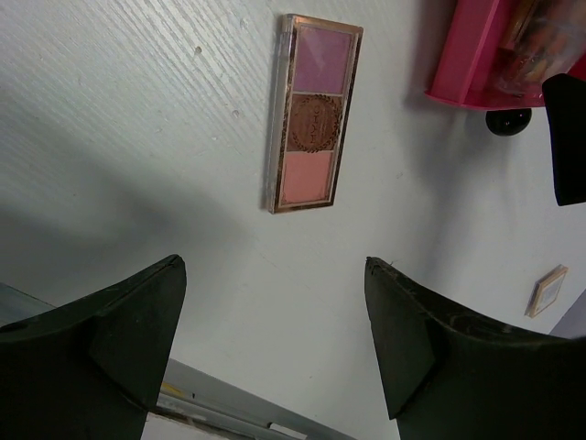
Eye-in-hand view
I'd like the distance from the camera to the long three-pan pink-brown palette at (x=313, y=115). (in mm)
Around 200 millimetres.
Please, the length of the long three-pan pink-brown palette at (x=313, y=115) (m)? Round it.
Roughly 0.10 metres.
